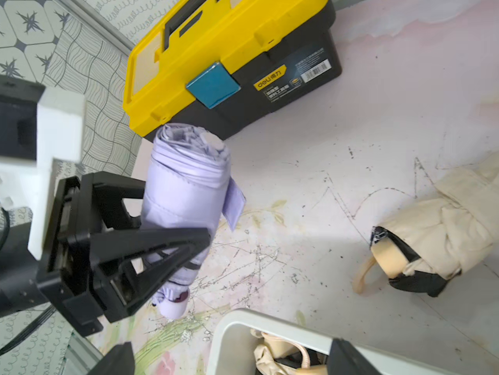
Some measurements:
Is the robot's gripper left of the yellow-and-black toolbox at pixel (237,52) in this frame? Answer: Yes
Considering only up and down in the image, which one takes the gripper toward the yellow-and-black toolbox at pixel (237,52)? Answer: Up
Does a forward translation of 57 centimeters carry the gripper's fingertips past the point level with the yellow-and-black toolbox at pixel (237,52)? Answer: Yes
